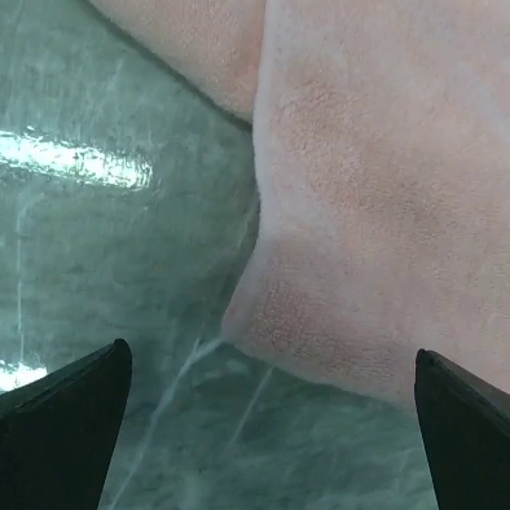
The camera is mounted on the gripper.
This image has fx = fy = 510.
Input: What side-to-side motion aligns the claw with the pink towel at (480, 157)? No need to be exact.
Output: right 3 inches
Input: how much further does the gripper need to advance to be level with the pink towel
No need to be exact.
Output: 3 inches
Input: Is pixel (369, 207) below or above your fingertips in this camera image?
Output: above
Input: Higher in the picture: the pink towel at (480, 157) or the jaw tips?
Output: the pink towel at (480, 157)
